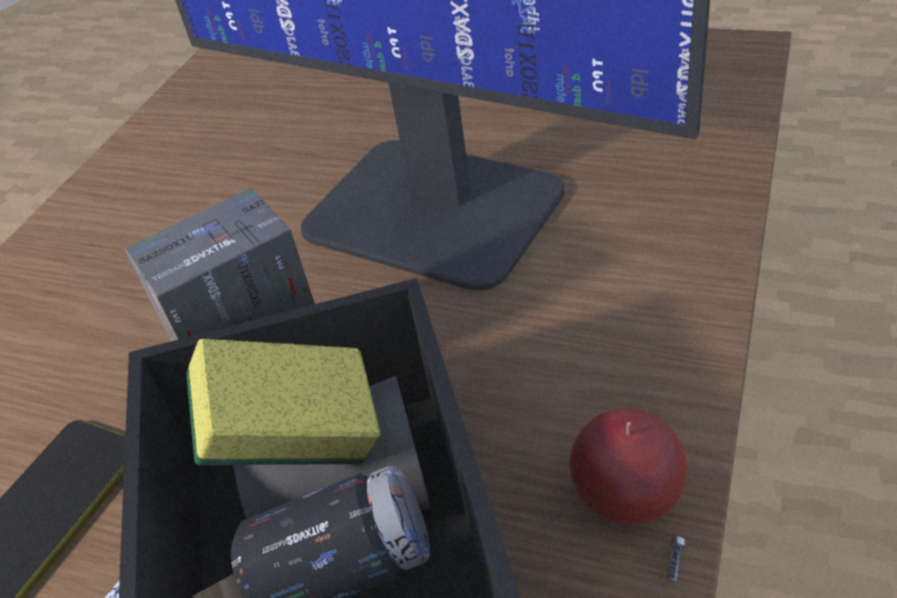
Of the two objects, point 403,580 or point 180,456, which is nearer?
point 403,580

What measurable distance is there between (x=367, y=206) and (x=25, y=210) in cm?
191.4

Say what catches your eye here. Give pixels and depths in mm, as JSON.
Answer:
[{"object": "monitor", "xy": [479, 60], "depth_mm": 695}, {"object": "bolt", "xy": [675, 560], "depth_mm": 555}]

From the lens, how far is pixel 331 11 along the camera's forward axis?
0.739 m

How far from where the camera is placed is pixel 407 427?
21.75 inches

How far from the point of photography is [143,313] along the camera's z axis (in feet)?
2.624

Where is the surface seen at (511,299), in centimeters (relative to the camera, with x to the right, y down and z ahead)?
(5.4, 0.0, 75.2)

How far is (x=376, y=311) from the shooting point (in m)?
0.607

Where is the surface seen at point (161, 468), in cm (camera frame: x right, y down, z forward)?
(-18.4, 10.9, 56.4)

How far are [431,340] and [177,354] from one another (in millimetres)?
173

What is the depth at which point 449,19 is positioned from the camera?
0.683 m

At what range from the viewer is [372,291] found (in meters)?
0.603

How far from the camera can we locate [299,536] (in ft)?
1.532

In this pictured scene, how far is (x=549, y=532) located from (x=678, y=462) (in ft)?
0.330

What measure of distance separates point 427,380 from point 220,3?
40.5 cm

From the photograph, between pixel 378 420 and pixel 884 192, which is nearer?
pixel 378 420

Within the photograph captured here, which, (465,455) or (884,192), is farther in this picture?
(884,192)

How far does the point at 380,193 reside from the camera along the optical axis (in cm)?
86.7
